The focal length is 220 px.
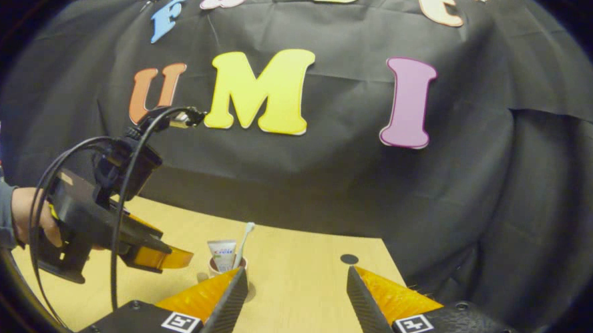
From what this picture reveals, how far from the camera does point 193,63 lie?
28.05 inches

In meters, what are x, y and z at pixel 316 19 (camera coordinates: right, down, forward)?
(0.068, -0.614, 0.598)

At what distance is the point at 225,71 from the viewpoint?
0.681m

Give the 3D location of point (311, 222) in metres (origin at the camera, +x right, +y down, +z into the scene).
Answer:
(0.051, 0.216, 0.703)

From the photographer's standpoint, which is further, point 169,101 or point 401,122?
point 169,101

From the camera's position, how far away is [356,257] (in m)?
0.571

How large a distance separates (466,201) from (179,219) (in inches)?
40.41

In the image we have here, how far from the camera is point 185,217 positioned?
0.712 meters

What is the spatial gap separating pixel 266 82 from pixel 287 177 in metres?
0.363

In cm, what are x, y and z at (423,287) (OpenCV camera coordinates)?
(53.4, 56.5, 63.7)

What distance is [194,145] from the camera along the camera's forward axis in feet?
2.390

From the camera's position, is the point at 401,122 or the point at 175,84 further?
the point at 175,84

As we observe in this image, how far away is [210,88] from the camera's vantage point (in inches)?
27.73

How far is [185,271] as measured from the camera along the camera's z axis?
0.436 metres

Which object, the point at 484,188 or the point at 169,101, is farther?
the point at 169,101

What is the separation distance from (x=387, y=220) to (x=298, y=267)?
340 mm

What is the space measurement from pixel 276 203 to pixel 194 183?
0.331 m

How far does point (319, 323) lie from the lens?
1.058 ft

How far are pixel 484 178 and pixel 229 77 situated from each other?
3.168 ft

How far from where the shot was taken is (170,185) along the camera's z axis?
2.507 feet

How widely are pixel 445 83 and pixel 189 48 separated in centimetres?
99.2

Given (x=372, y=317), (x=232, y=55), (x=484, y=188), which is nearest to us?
(x=372, y=317)

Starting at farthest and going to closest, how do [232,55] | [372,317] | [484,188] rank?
[232,55] > [484,188] > [372,317]
